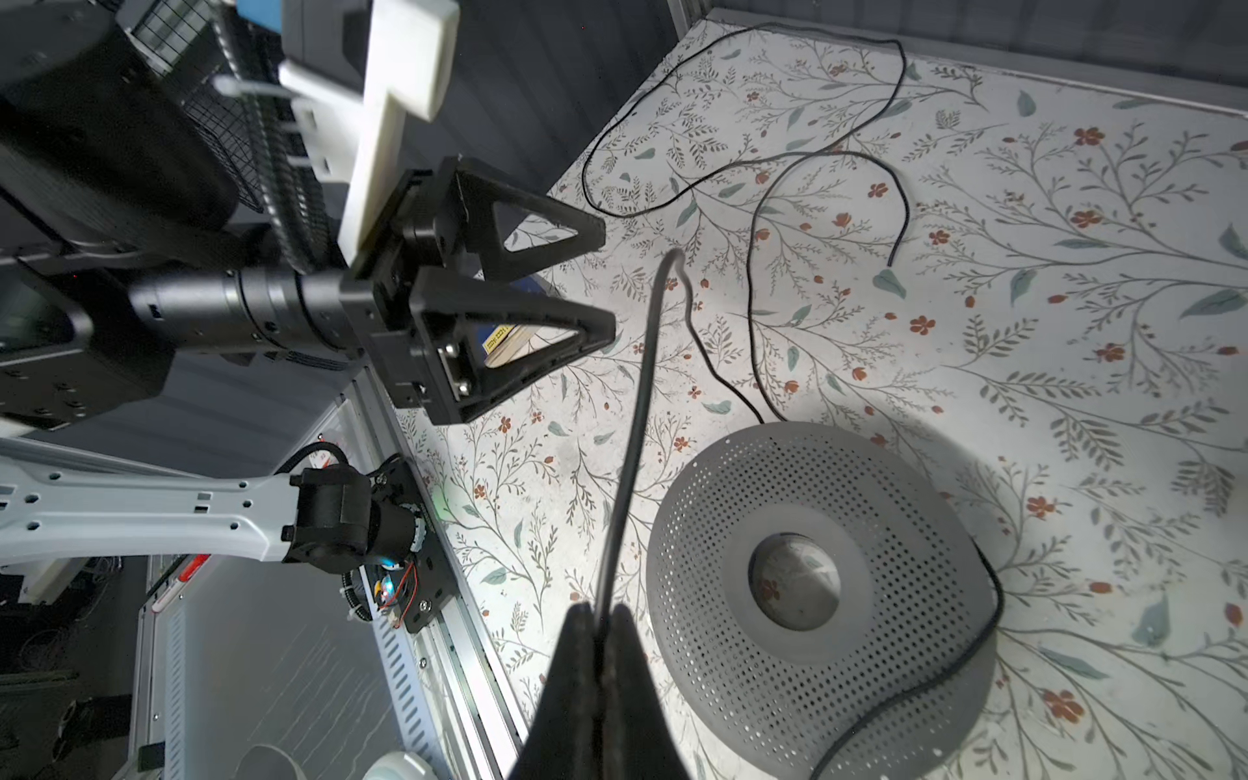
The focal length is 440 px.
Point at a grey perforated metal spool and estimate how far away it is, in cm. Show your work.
Location: (777, 689)
Endpoints: (673, 677), (925, 481)
Apparent span = sqrt((925 - 673)^2 + (677 - 481)^2) = 319 px
Actual span ≈ 19.7 cm
Distance = focal length * actual span / apparent span = 440 * 19.7 / 319 = 27.2 cm
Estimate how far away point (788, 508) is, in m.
0.295
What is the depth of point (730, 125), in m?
0.540
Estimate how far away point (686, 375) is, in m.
0.442
